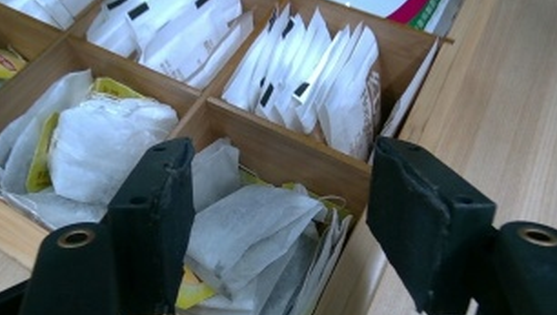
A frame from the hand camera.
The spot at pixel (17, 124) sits 13.8 centimetres from the camera.
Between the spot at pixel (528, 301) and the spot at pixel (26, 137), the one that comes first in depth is the spot at pixel (528, 301).
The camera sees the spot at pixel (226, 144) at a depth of 15.4 centimetres.
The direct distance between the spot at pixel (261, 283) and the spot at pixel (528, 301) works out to 8.7 centimetres.
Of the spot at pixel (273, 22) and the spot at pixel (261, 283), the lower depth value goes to the spot at pixel (261, 283).
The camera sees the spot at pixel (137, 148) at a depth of 14.5 centimetres.
